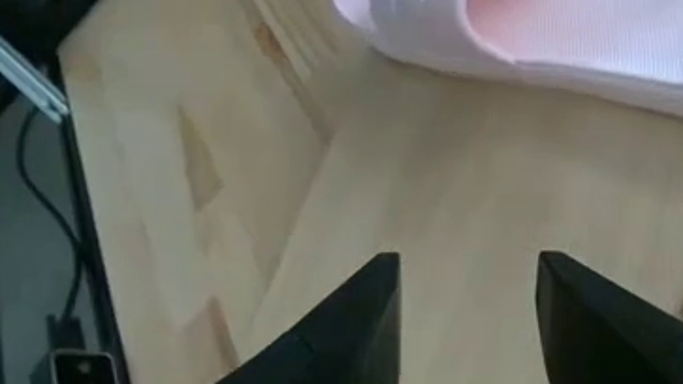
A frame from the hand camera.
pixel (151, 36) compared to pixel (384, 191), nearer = Pixel (384, 191)
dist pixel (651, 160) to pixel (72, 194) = 0.53 meters
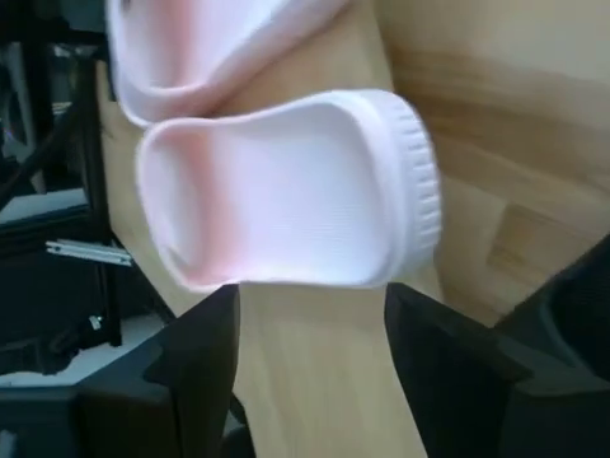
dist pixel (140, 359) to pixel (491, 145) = 0.17 meters
